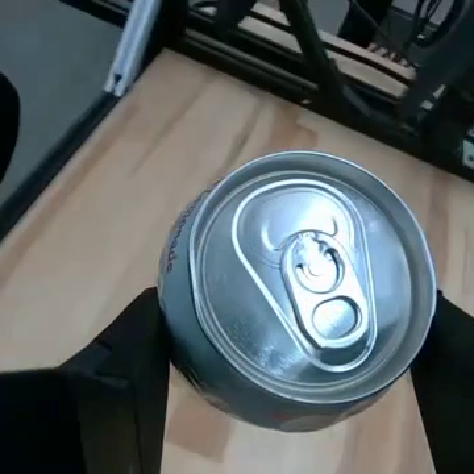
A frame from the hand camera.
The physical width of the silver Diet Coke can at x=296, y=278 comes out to 6.0 centimeters.
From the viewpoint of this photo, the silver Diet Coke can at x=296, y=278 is 8.4 centimeters away.
